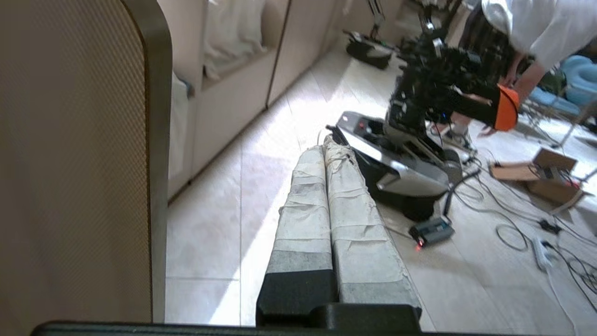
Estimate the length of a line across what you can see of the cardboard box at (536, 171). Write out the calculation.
True size: about 27.4 cm
Edges: (529, 191), (545, 148)
Size in the image = sqrt((545 - 529)^2 + (191 - 148)^2) = 46 px
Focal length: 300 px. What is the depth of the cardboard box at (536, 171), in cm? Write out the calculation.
Distance = focal length * true size / size in the image = 300 * 27.4 / 46 = 178.7 cm
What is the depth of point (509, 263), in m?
1.317
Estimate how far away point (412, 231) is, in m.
1.259
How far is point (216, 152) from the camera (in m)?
1.381
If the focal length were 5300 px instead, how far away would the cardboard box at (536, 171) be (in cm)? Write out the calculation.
Distance = focal length * true size / size in the image = 5300 * 27.4 / 46 = 3157.0 cm
